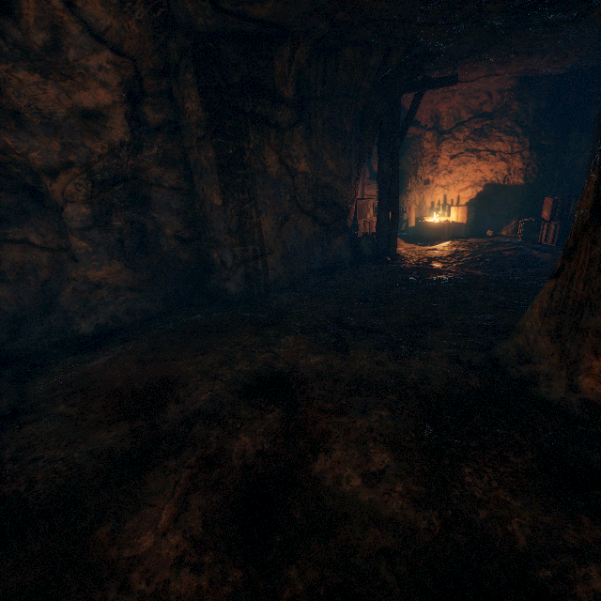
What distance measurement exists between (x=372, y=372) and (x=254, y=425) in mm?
1419

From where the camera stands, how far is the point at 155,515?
6.61ft

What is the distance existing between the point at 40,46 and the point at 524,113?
38.5 ft

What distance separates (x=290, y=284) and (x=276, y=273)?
15.3 inches

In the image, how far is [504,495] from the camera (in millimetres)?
1965

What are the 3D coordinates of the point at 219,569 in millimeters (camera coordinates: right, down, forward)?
(-462, 1529, 1708)

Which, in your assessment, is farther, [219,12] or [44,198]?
[44,198]

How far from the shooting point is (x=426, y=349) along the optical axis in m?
3.76

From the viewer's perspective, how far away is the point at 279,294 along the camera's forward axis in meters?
5.97

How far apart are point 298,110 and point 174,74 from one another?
2310 millimetres

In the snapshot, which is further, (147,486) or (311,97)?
(311,97)

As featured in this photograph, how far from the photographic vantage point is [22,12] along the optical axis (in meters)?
3.85

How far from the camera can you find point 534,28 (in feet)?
18.6

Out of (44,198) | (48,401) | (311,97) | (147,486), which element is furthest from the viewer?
(311,97)

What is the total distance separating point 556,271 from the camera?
9.02 feet

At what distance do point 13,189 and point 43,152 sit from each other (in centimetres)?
158

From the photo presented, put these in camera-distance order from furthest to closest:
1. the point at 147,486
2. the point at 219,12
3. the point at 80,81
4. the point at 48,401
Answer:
the point at 80,81 > the point at 219,12 > the point at 48,401 > the point at 147,486

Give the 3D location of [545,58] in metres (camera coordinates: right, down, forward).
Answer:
(5.75, -5.68, 7.06)

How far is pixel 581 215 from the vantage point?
2.38 m

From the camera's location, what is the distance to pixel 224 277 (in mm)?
6199

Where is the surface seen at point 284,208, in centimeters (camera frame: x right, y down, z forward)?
(-36, -201, 653)

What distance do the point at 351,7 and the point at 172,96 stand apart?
3314 millimetres

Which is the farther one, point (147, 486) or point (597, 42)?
point (597, 42)
